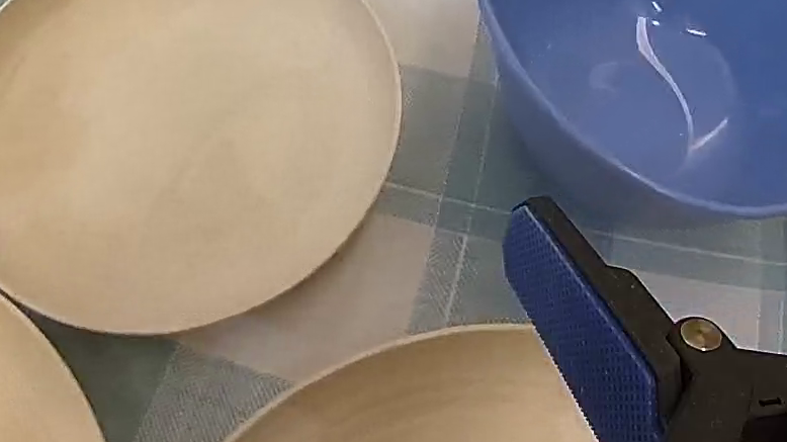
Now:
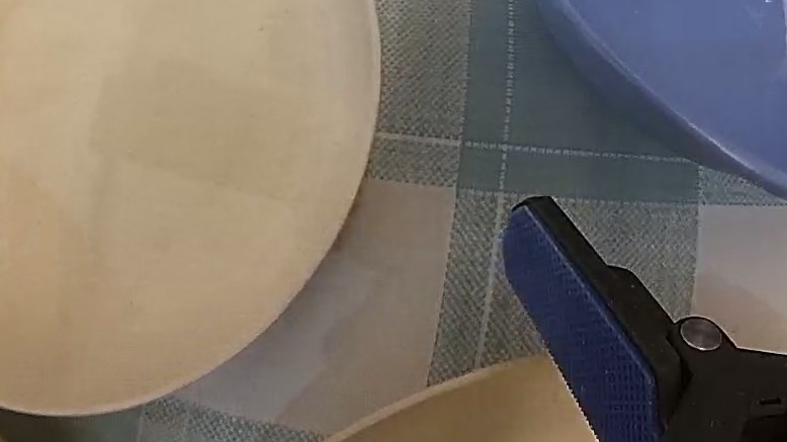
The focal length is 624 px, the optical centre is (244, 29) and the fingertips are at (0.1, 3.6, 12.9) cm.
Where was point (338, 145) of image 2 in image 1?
[353, 183]
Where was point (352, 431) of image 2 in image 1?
[344, 364]
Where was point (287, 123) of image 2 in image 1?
[319, 164]
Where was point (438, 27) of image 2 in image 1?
[436, 119]
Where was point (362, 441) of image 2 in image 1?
[349, 382]
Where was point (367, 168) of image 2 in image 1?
[374, 202]
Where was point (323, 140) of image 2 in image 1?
[341, 178]
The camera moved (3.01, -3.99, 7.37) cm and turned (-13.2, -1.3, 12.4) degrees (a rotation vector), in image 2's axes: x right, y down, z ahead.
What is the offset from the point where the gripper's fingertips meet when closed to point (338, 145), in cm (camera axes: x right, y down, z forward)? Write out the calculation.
Match in image 1: (353, 183)
Lens distortion: small
With the camera's turn undone = (353, 183) rotated by (13.2, 1.3, -12.4) degrees = (379, 10)
Shift in y = 10 − 145 = -135 px
Pixels from centre = 10 − 29 = -19 px
Depth = (focal length × move down − pixels from centre × move ahead) ÷ shift = (624 × (-3.99) − (-19) × 7.37) ÷ (-135) = (-2489.76 − (-140.03)) ÷ (-135) = -2349.73 ÷ (-135) = 17.4 cm
Right of the camera = (x − centre x) × depth ÷ focal length = (338 − 244) × 17.4 ÷ 624 = 2.6 cm
Down from the camera = (y − centre y) × depth ÷ focal length = (145 − 29) × 17.4 ÷ 624 = 3.2 cm
Offset = (right, down, depth) − fingertips = (2.6, 3.2, 17.4) − (0.1, 3.6, 12.9) = (2.5, -0.4, 4.5) cm
If I closed now, would that point be between the fingertips? no
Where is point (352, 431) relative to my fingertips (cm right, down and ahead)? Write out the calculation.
Match in image 1: (344, 364)
Lens distortion: too large to triangulate
Depth by eye ≈ 13.2 cm
Right of the camera ≈ 2.7 cm
Down from the camera ≈ 10.1 cm
Offset = (right, down, depth) − fingertips = (2.7, 10.1, 13.2) − (0.1, 3.6, 12.9) = (2.6, 6.5, 0.3) cm
If I closed now, would that point be between the fingertips? no
